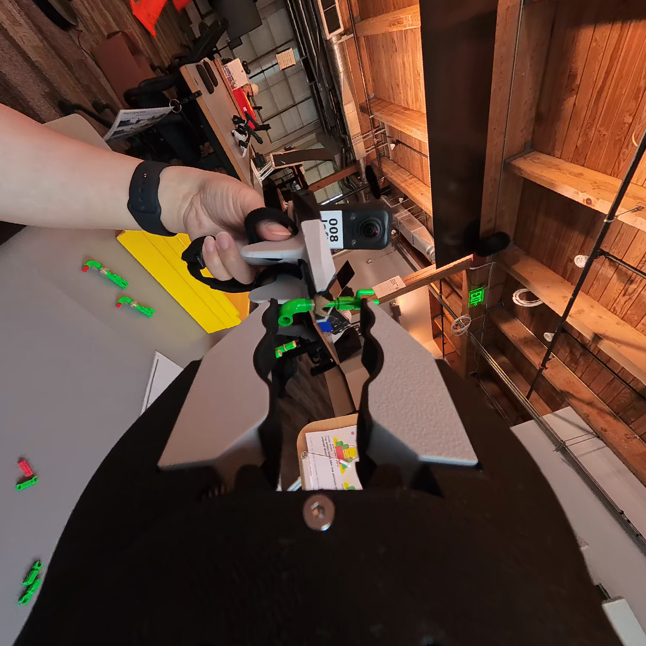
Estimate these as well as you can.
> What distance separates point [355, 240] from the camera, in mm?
281 millimeters, roughly.
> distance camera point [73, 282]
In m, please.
About 0.37 meters.
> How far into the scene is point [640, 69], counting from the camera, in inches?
Point [640, 69] sits about 72 inches away.
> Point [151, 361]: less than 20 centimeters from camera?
No.
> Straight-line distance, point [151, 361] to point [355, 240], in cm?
About 39 centimeters.
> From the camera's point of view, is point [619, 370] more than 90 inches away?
Yes.
